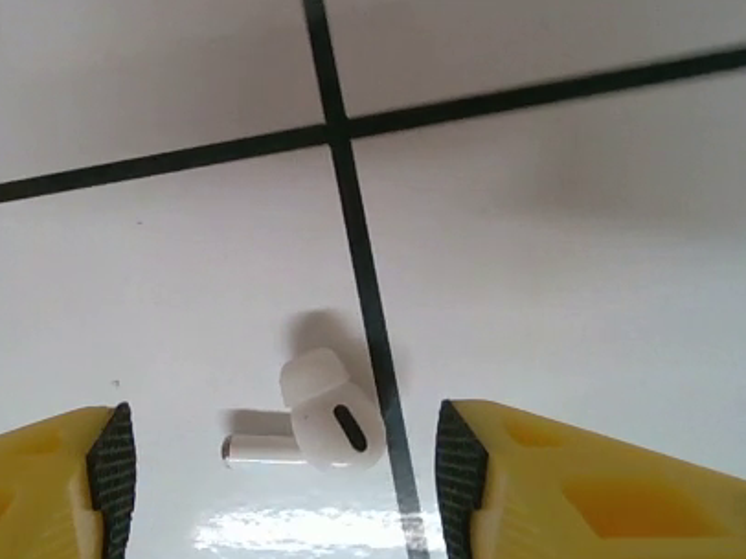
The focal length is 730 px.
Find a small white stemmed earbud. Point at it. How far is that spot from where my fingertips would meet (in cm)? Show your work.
Where the fingertips would meet: pixel (283, 441), depth ≈ 9.3 cm
Small white stemmed earbud: pixel (339, 433), depth ≈ 13.7 cm
Forward = object depth - fingertip depth = 13.7 - 9.3 = 4.4 cm
Right of the fingertips ≈ 1.1 cm
Down from the fingertips ≈ 1.5 cm
Total distance = √(forward² + right² + down²) = √(4.4² + 1.1² + 1.5²) = 4.8 cm
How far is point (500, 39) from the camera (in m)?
0.12
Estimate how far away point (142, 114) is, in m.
0.14
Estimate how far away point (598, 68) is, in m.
0.12
